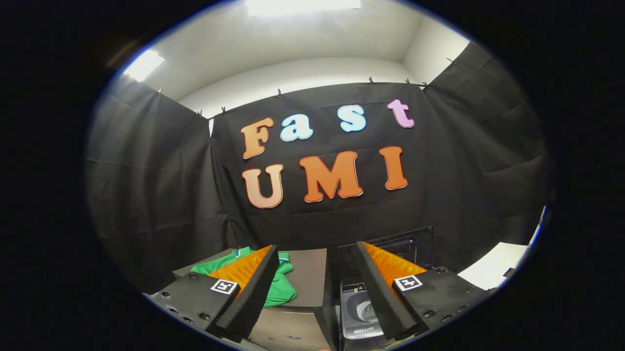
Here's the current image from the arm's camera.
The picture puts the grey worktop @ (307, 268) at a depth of 373 millimetres.
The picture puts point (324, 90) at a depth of 1158 millimetres.
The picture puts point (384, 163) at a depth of 1024 millimetres.
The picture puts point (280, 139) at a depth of 1158 millimetres.
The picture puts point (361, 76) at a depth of 1248 millimetres.
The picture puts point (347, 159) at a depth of 1061 millimetres.
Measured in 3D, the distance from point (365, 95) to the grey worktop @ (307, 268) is 1377 millimetres.
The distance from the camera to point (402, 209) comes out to 971 millimetres.
